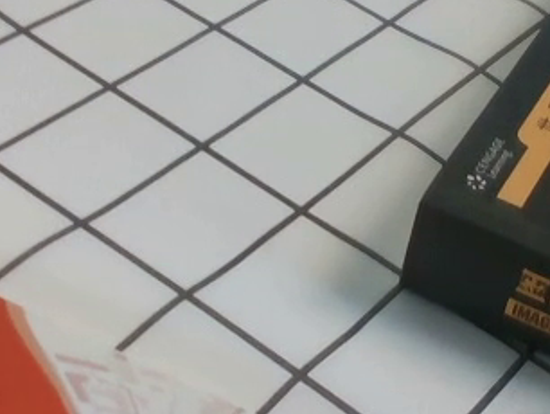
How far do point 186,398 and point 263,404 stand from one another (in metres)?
0.02

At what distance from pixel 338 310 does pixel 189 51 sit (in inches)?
4.62

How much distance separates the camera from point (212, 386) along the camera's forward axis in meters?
0.26

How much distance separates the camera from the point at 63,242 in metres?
0.29

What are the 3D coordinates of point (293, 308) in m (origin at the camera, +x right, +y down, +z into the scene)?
(0.005, 0.026, 0.281)

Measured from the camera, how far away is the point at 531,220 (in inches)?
10.83

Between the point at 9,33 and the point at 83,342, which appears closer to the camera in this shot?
the point at 83,342

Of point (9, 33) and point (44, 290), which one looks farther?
point (9, 33)

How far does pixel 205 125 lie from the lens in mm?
332

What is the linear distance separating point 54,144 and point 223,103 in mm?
53

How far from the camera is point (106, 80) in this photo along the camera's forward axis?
34.5 cm

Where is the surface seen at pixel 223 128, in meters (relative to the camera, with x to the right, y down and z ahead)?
(-0.015, -0.023, 0.332)

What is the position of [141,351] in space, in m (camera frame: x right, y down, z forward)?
(-0.032, 0.035, 0.268)

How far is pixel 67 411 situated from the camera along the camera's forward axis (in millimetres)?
257

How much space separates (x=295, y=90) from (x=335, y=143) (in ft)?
0.09

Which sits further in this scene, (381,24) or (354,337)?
(381,24)

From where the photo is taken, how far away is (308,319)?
279 millimetres

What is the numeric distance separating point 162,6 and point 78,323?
5.53 inches

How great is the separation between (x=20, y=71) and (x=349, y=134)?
10.2cm

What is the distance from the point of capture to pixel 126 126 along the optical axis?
328 mm

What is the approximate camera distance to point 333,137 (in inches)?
13.06
